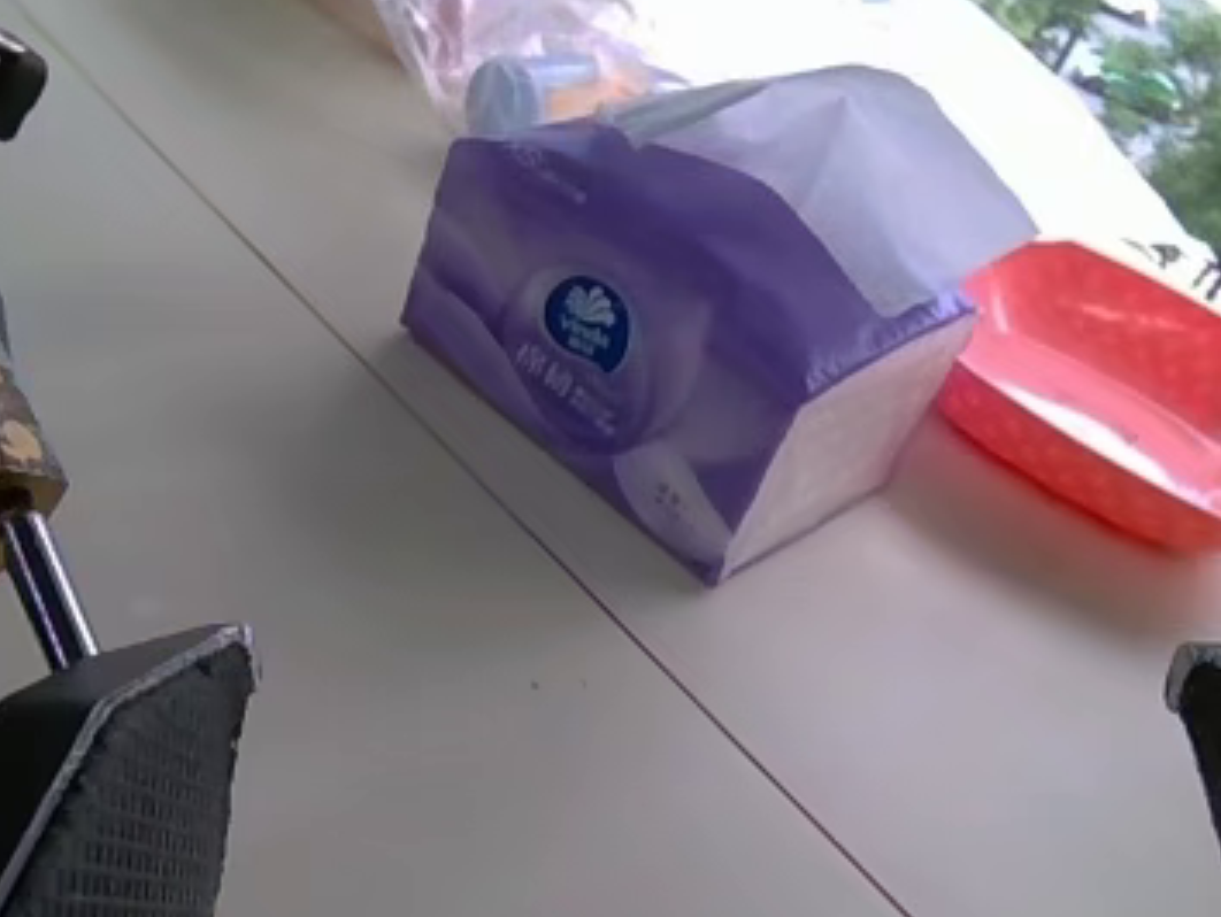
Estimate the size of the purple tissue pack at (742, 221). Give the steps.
Physical span ≈ 12.7 cm
Opposite edges: (551, 452), (870, 67)
Span in pixels = √((870 − 551)² + (452 − 67)²) = 500 px
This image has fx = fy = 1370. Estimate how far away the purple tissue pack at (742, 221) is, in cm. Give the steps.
Distance = focal length × physical span / span in pixels = 1370 × 12.7 / 500 = 34.8 cm
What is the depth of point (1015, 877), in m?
0.311
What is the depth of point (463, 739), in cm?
30.1
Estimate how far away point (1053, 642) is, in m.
0.379
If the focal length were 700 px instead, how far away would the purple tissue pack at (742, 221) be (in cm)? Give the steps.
Distance = focal length × physical span / span in pixels = 700 × 12.7 / 500 = 17.8 cm
